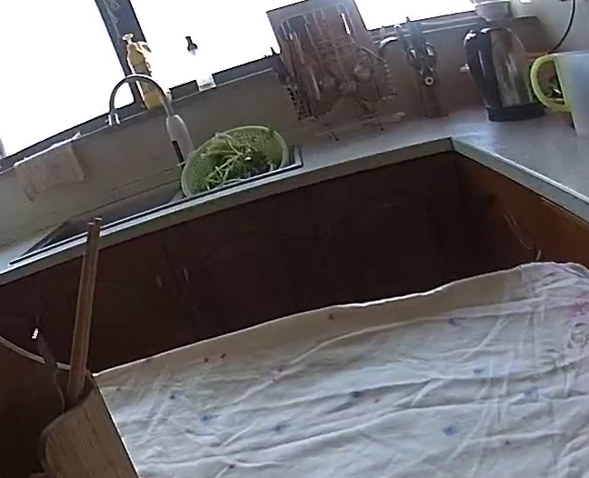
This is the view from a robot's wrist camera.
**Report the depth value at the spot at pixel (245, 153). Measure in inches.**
Roughly 59.5 inches.

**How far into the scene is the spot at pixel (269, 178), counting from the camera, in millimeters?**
1290 millimeters, roughly.

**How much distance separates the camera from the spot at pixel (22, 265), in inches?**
It's 51.2 inches away.

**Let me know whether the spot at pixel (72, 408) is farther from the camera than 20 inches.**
no

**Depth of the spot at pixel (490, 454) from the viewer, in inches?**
Depth: 13.8 inches.

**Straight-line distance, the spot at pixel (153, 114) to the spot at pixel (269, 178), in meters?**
approx 0.651 meters

